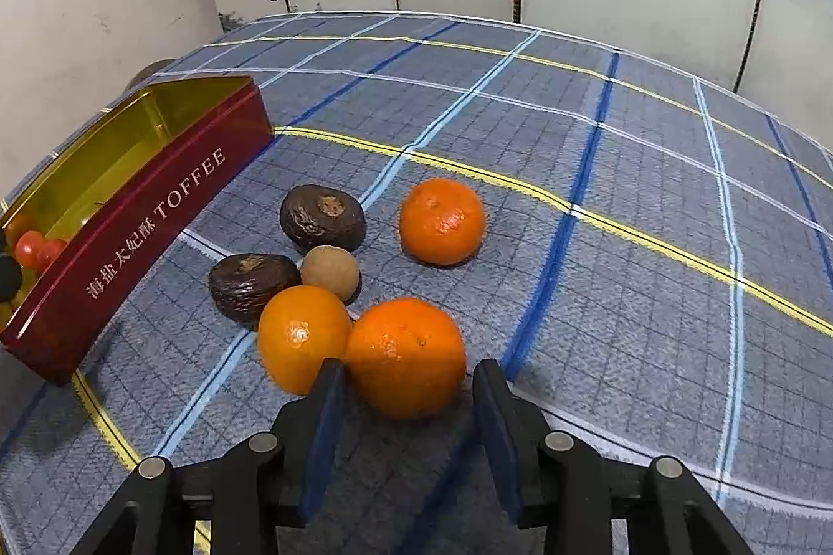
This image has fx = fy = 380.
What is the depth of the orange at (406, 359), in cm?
11.9
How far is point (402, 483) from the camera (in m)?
0.114
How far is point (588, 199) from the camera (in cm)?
19.2
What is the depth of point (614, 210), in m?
0.185
